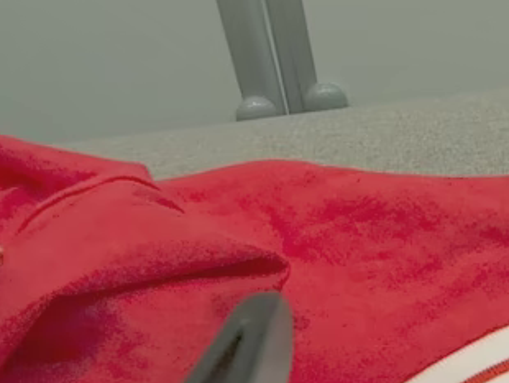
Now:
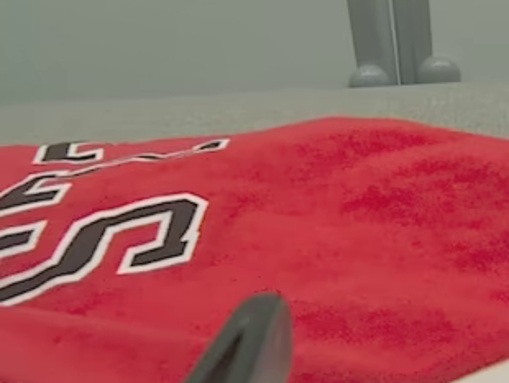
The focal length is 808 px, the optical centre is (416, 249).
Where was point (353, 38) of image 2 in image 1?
[235, 71]
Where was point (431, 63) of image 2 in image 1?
[316, 90]
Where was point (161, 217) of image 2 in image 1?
moved
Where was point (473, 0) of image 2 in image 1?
[351, 25]
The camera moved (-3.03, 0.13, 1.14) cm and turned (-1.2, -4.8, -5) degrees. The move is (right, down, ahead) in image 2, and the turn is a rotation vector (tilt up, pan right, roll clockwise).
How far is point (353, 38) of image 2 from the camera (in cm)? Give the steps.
Match in image 1: (235, 71)
Lens distortion: small
With the camera's turn undone = (235, 71) rotated by (1.2, 4.8, 5) degrees = (321, 44)
Disparity in x = 321 - 353 = -32 px
Pixels from centre = 321 - 416 = -95 px
Depth = (focal length · move right - pixels from centre · move ahead) / disparity = (808 · (-3.03) - (-95) · 1.14) / (-32) = (-2448.24 - (-108.3)) / (-32) = -2339.94 / (-32) = 73.1 cm
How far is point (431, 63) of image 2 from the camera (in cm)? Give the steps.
Match in image 1: (316, 90)
Lens distortion: small
With the camera's turn undone = (316, 90) rotated by (1.2, 4.8, 5) degrees = (399, 68)
Disparity in x = 399 - 431 = -32 px
Pixels from centre = 399 - 416 = -17 px
Depth = (focal length · move right - pixels from centre · move ahead) / disparity = (808 · (-3.03) - (-17) · 1.14) / (-32) = (-2448.24 - (-19.38)) / (-32) = -2428.86 / (-32) = 75.9 cm
